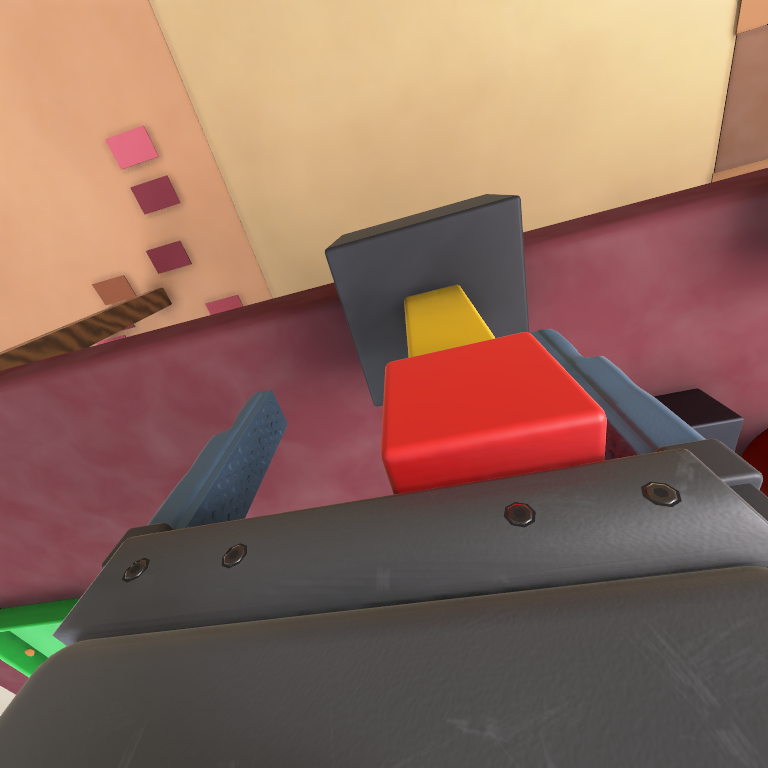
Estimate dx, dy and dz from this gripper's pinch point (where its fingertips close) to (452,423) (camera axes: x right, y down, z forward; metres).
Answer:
(0.007, 0.008, -0.087)

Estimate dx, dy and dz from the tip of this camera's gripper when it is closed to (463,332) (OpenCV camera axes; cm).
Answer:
(2.0, -1.6, -3.6)

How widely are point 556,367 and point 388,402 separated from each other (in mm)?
36

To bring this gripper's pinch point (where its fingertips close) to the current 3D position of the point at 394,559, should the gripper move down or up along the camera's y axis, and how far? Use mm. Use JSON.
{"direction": "down", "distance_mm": 28}

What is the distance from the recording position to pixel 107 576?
0.067 meters

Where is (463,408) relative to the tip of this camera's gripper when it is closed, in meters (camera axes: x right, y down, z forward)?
(0.010, 0.006, -0.084)

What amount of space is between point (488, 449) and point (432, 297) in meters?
0.110

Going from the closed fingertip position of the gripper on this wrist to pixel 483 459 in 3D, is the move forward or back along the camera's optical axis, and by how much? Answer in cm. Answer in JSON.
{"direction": "back", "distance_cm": 9.0}

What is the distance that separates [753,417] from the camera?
10.61 inches

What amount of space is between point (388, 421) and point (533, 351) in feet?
0.126

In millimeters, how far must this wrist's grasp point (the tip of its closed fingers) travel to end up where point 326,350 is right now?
112

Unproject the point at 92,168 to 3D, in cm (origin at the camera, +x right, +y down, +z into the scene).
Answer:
(-68.7, -50.8, 82.2)

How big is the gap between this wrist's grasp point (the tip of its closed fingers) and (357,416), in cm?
13.2

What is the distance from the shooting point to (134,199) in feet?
2.794

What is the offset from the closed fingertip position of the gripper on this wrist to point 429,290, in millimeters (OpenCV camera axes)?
(16, -44, 17)

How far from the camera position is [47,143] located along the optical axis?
31.50 inches

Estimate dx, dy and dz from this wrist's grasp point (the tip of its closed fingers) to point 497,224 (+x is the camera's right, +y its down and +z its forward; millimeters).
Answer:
(44, -70, 2)

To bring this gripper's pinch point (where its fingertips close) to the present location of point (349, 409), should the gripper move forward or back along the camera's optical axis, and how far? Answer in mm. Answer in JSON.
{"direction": "forward", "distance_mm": 123}

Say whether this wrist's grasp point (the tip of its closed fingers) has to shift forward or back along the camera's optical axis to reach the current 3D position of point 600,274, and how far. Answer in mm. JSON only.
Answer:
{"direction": "forward", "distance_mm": 68}

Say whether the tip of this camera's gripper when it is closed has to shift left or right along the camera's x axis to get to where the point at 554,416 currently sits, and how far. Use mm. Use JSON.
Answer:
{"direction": "right", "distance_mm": 23}
